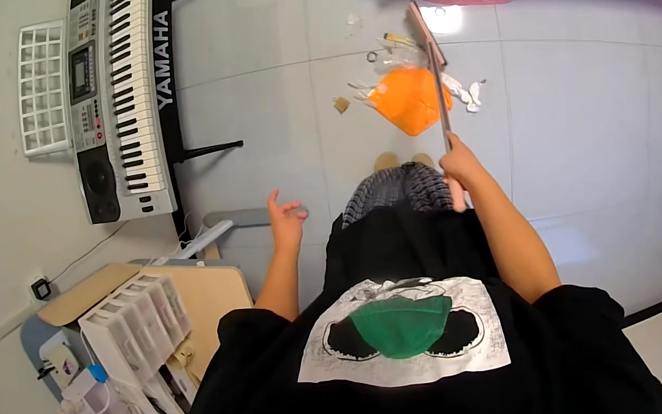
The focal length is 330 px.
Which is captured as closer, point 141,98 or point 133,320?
point 133,320

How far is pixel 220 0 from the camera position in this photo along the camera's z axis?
135.9 centimetres

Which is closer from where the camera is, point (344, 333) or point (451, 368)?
point (451, 368)

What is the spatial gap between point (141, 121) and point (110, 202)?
29.6 cm

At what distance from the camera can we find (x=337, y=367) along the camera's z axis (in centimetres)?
24.1

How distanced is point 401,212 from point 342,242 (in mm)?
125

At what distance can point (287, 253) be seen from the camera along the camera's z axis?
593 millimetres

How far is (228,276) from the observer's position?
0.84 metres

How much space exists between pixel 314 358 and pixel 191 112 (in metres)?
1.54

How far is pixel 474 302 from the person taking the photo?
0.27m

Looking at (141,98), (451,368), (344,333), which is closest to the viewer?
(451,368)

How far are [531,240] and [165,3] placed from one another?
145.1 cm

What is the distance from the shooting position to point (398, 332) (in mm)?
267

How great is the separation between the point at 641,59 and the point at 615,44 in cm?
18.7

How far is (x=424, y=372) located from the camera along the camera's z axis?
0.23m

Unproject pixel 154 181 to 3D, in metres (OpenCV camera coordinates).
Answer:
(-0.526, -0.059, 0.887)

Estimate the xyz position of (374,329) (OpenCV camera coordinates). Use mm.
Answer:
(34, 108, 276)

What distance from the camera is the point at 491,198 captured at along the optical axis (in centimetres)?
45.2

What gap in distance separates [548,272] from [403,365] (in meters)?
0.26

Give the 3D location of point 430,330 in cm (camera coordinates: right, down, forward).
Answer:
(7.9, 10.5, 25.9)

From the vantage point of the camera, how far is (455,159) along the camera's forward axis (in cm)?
52.8

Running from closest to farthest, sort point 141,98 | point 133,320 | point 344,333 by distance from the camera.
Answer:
1. point 344,333
2. point 133,320
3. point 141,98
